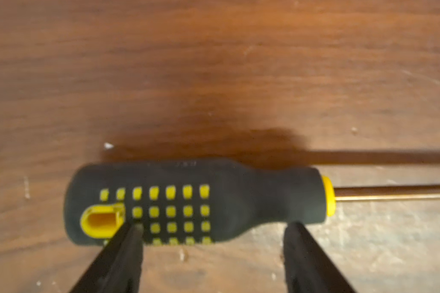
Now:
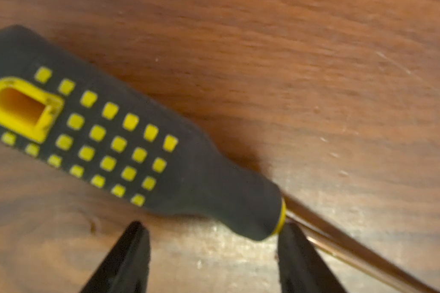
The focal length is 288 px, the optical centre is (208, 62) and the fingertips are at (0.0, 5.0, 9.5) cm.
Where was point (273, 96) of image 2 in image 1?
[313, 126]
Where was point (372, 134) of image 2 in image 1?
[413, 144]
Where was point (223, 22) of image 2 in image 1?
[258, 74]
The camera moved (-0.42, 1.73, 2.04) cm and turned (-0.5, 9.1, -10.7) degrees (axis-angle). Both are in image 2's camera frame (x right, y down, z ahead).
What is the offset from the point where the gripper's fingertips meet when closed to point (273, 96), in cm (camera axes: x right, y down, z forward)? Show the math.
Match in image 1: (313, 126)
Lens distortion: small
Without the rotation = (313, 126) rotated by (0.5, -9.1, 10.7) degrees = (251, 134)
Shift in y = 134 - 96 = 38 px
Pixels from centre = 134 - 62 = 72 px
Depth = (focal length · move down - pixels from centre · move ahead) / shift = (288 · 1.73 - 72 · 2.04) / 38 = (498.24 - 146.88) / 38 = 351.36 / 38 = 9.2 cm
Right of the camera = (x - centre x) · depth / focal length = (273 - 208) · 9.2 / 288 = 2.1 cm
Down from the camera = (y - centre y) · depth / focal length = (96 - 62) · 9.2 / 288 = 1.1 cm
Offset = (right, down, depth) - fingertips = (2.1, 1.1, 9.2) - (0.0, 5.0, 9.5) = (2.1, -3.9, -0.3) cm
If I closed now, would that point be between the fingertips? no
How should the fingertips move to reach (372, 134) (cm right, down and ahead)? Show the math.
Match in image 1: (413, 144)
Lens distortion: small
Without the rotation = (413, 144) rotated by (0.5, -9.1, 10.7) degrees = (334, 164)
Shift in x = 334 - 372 = -38 px
Pixels from centre = 334 - 208 = 126 px
Depth = (focal length · move right - pixels from centre · move ahead) / shift = (288 · (-0.42) - 126 · 2.04) / (-38) = (-120.96 - 257.04) / (-38) = -378 / (-38) = 9.9 cm
Right of the camera ≈ 5.7 cm
Down from the camera ≈ 2.3 cm
Offset = (right, down, depth) - fingertips = (5.7, 2.3, 9.9) - (0.0, 5.0, 9.5) = (5.7, -2.7, 0.4) cm
If I closed now, would that point be between the fingertips? no
